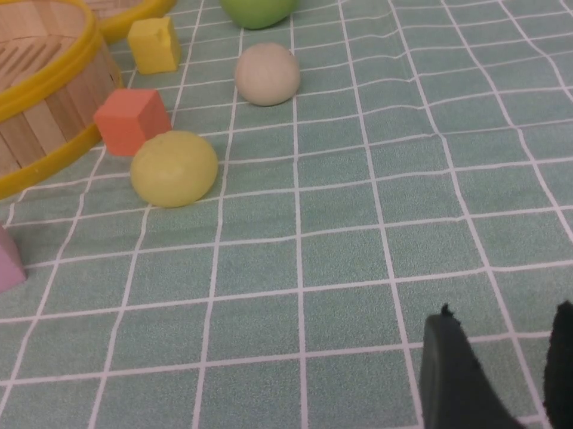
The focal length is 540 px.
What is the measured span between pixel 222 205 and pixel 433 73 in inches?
7.63

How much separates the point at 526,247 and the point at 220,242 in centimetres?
17.0

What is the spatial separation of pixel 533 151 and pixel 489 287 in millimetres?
107

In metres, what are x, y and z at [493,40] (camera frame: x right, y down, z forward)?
(0.165, -0.140, 0.436)

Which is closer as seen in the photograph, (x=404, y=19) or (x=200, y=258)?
(x=200, y=258)

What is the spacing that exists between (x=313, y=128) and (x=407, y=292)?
16.5cm

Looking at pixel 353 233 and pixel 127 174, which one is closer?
pixel 353 233

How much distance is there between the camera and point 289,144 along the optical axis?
0.386 m

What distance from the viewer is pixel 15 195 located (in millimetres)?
396

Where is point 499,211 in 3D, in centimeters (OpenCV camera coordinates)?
(11.6, -0.1, 29.5)

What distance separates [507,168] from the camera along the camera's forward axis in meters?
0.318

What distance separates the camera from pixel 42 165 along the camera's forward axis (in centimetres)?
39.5

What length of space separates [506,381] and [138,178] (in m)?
0.235

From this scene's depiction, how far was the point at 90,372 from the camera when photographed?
0.274 meters

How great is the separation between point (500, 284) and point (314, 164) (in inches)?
5.84

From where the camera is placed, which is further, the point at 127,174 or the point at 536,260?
the point at 127,174

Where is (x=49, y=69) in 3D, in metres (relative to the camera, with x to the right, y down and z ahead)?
(-0.166, -0.102, 0.384)

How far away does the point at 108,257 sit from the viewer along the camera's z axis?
1.091 ft

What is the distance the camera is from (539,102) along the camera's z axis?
1.186ft

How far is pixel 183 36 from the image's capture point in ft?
1.816

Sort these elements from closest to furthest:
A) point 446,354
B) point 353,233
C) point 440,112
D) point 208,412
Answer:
point 446,354
point 208,412
point 353,233
point 440,112

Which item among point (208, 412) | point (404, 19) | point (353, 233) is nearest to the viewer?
point (208, 412)

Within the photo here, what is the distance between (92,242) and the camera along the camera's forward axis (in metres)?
0.348
